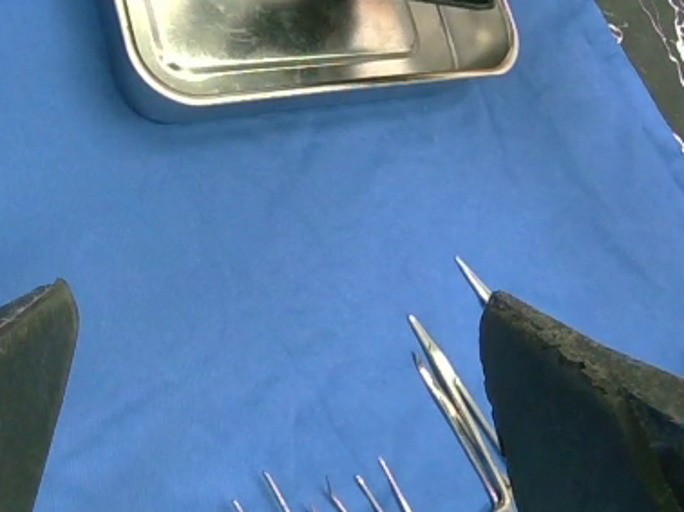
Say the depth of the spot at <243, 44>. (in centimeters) Roughly 37.2 centimeters from the viewpoint.
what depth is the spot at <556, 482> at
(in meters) I'd say 0.111 meters.
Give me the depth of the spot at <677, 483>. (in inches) Close to 3.1 inches.
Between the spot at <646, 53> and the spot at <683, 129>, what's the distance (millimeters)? ~67 millimeters
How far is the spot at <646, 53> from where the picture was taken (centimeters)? It's about 57.6 centimeters away.
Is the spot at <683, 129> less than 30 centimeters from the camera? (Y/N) N
